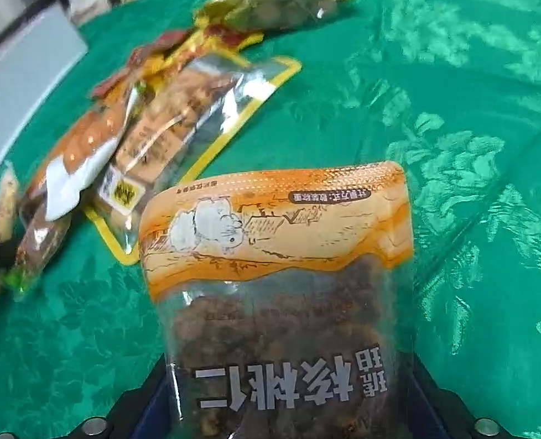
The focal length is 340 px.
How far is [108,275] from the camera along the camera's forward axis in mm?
165

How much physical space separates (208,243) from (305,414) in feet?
0.173

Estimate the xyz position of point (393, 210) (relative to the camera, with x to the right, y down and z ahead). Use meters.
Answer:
(0.034, -0.003, 0.091)

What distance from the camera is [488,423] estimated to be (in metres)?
0.061

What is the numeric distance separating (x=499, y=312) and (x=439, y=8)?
10.33 inches

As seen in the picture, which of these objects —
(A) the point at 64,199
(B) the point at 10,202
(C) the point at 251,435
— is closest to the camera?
(C) the point at 251,435

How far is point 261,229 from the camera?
3.56 inches

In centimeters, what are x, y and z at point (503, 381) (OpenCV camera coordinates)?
(8.5, 5.5, 9.1)

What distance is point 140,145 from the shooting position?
0.564 feet

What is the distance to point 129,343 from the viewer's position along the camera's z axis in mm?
140

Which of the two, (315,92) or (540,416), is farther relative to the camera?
(315,92)

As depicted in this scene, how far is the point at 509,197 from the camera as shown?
0.127m

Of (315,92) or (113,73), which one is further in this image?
(113,73)

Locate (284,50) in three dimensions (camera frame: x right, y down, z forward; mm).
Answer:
(9, -126, 230)

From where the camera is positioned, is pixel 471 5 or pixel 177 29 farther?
pixel 177 29

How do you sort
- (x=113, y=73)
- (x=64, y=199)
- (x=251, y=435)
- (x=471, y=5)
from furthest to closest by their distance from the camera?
(x=113, y=73) > (x=471, y=5) > (x=64, y=199) > (x=251, y=435)

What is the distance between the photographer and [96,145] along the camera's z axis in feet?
0.563

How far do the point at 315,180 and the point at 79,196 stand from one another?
0.149 m

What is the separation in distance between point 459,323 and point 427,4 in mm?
274

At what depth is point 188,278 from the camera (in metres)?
0.091

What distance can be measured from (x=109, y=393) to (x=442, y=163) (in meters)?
0.190

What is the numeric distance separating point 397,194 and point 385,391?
55 millimetres

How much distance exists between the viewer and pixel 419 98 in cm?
17.1
